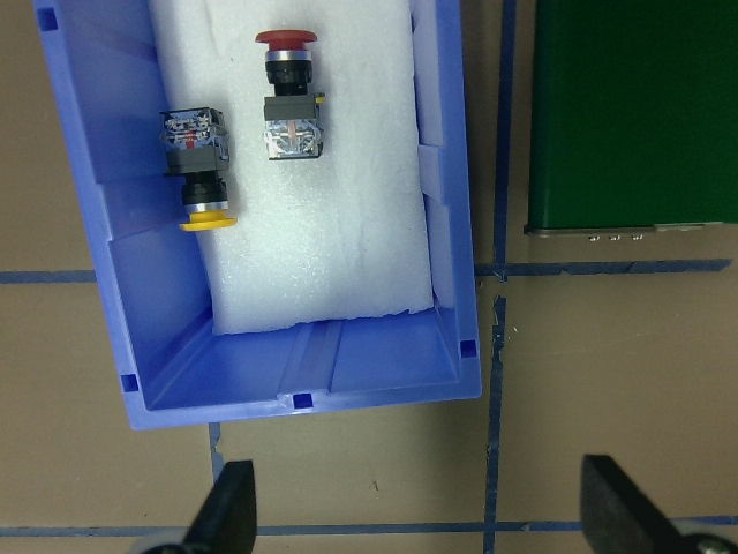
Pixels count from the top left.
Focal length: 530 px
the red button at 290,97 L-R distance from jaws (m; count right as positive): -0.065
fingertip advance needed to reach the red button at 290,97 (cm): 19.7
